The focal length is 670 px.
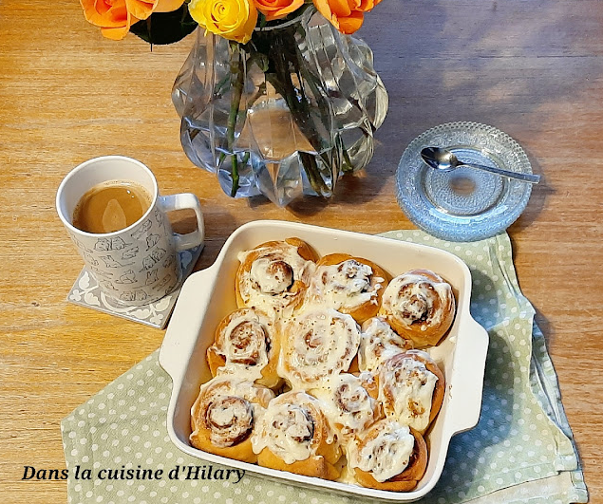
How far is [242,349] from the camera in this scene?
2.20 ft

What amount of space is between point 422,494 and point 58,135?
2.22 feet

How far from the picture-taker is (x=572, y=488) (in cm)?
66

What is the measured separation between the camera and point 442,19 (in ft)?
3.27

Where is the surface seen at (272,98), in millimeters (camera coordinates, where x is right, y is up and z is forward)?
(-31, 163, 712)

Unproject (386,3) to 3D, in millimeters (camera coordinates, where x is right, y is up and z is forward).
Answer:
(127, 373, 1010)

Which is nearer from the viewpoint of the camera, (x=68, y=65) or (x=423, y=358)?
(x=423, y=358)

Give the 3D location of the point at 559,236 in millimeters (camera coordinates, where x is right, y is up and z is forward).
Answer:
(313, 18, 817)

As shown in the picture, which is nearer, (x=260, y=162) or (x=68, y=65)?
(x=260, y=162)

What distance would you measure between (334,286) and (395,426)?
0.16 metres

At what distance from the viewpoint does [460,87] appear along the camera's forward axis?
936 millimetres

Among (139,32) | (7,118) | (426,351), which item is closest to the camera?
(139,32)

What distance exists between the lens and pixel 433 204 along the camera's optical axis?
2.75ft

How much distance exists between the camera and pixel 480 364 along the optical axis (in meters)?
0.64

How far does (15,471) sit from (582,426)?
588 mm

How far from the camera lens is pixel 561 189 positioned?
33.4 inches

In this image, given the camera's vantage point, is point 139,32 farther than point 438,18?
No

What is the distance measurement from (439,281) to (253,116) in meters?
0.27

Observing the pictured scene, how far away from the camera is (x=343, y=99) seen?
2.46 ft

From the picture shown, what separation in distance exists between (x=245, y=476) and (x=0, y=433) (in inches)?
10.7

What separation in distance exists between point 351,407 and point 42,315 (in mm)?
395

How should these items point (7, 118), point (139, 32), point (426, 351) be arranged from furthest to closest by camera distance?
point (7, 118), point (426, 351), point (139, 32)

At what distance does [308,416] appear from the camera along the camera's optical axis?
0.63 meters
